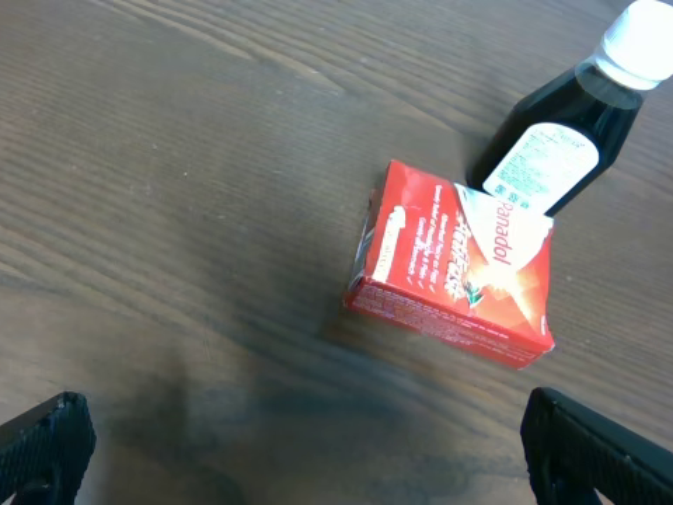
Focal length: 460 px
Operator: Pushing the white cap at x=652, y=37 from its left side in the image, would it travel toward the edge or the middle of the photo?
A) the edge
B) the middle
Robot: A
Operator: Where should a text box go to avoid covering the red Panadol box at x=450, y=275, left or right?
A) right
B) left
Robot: B
